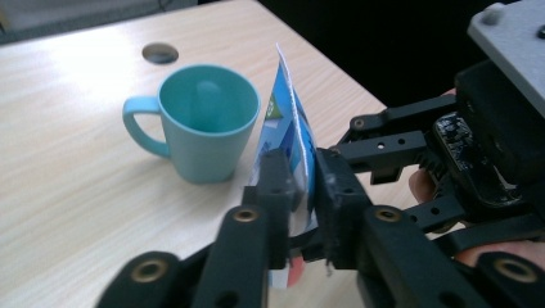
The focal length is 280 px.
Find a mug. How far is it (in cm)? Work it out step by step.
Position in the image: (206, 121)
Edges: (164, 157), (230, 70)
Span in pixels = sqrt((230 - 164)**2 + (157 - 70)**2) = 109 px
Real span ~ 11.2 cm
Depth = focal length * real span / span in pixels = 280 * 11.2 / 109 = 28.8 cm
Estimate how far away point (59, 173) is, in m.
0.271
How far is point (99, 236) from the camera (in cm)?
25.0
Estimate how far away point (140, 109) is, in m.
0.229
